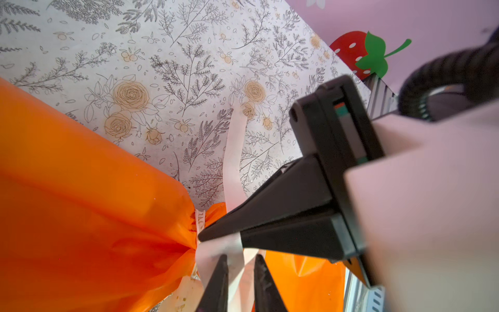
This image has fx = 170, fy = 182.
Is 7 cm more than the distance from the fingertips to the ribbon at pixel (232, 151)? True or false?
false
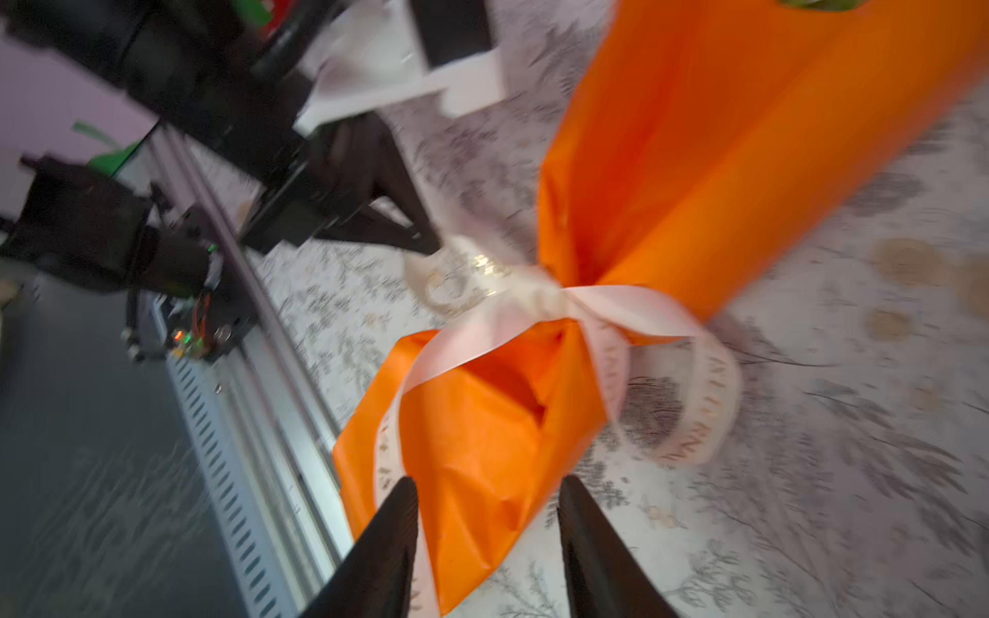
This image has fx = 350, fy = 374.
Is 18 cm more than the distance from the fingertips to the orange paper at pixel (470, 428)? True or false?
true
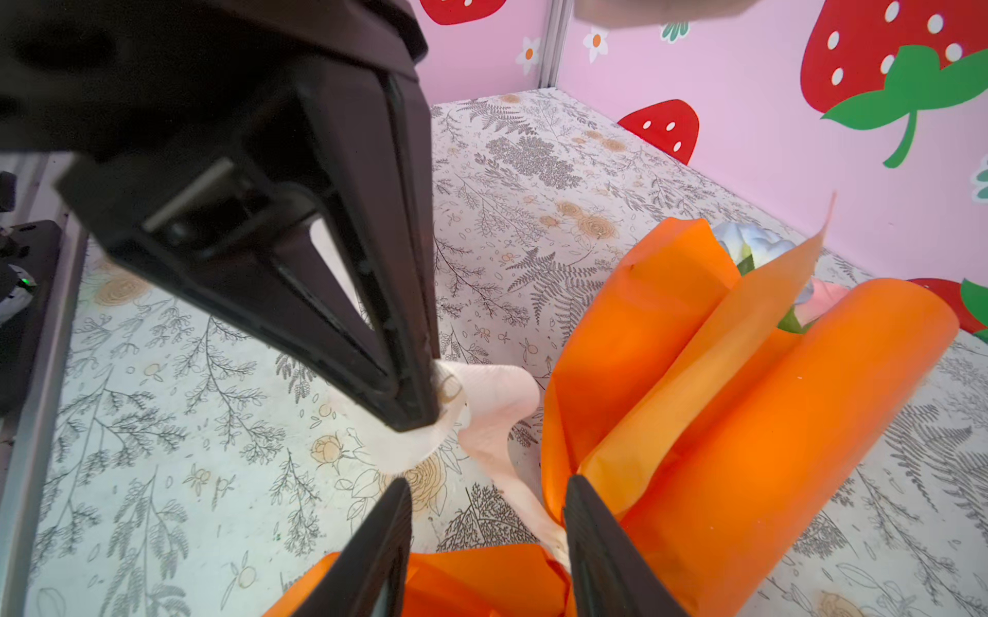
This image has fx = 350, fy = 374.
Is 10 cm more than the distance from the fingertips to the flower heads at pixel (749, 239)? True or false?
false
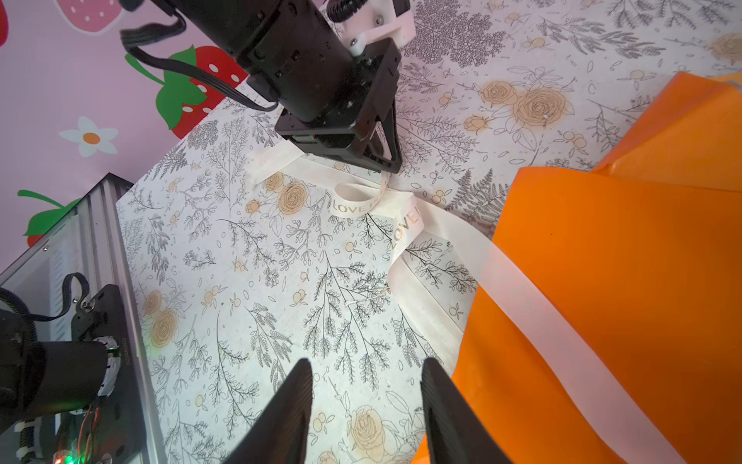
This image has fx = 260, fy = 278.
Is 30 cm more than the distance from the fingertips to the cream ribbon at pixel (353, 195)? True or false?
true
